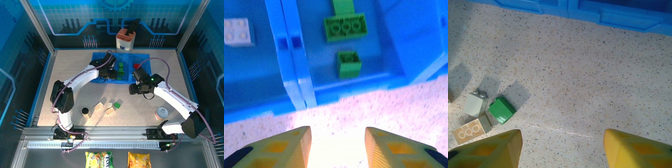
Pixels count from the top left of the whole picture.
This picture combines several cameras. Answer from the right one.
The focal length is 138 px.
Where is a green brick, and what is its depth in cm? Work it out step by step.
Location: (501, 110)
Edge pixels: (494, 102), (509, 118)
Size in the image = √((509 - 494)² + (118 - 102)²) = 22 px
Real size ≈ 4.0 cm
Depth = focal length · real size / size in the image = 138 · 4.0 / 22 = 25.1 cm
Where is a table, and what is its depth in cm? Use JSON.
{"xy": [587, 70], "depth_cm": 23.2}
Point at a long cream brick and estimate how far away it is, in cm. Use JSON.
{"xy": [469, 130], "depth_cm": 24.8}
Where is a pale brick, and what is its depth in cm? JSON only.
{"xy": [475, 104], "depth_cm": 24.8}
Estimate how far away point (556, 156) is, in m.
0.254
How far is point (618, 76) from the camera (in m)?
0.226
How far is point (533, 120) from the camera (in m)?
0.253
